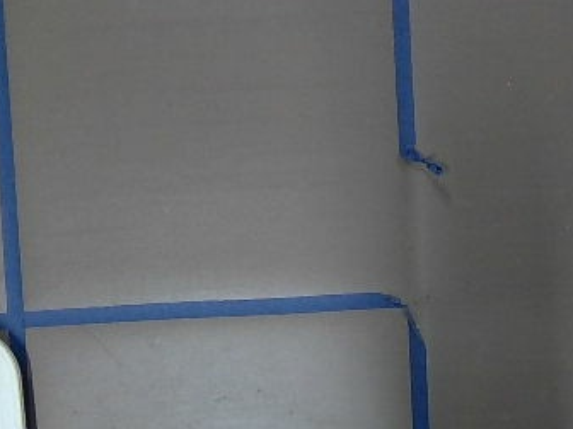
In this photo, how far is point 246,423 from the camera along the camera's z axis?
1.556 ft

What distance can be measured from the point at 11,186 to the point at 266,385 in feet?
0.64

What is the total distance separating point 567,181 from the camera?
0.46 meters

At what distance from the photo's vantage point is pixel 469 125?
465 millimetres

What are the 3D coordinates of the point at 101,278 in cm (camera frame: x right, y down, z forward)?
(-11.0, 3.9, 48.7)

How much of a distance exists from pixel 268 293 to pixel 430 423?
0.12 metres

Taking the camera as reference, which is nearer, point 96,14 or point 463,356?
point 463,356

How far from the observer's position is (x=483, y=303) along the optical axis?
46.1 centimetres

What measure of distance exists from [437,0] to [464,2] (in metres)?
0.02

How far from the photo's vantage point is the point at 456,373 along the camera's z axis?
461 mm

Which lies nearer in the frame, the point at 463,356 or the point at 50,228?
the point at 463,356

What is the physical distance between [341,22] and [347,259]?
140 mm

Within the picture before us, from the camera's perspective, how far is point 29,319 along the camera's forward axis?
49.1cm

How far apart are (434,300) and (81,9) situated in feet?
0.89

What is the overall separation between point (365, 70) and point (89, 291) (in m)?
0.21

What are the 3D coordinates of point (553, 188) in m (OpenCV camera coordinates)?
(0.158, -0.016, 0.459)

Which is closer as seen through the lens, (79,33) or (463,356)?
(463,356)

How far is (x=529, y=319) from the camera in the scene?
1.500 ft

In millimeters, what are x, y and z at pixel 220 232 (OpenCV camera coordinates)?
(-39, 11, 480)

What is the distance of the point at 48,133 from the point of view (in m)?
0.49

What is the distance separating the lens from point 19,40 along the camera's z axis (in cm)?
49.8
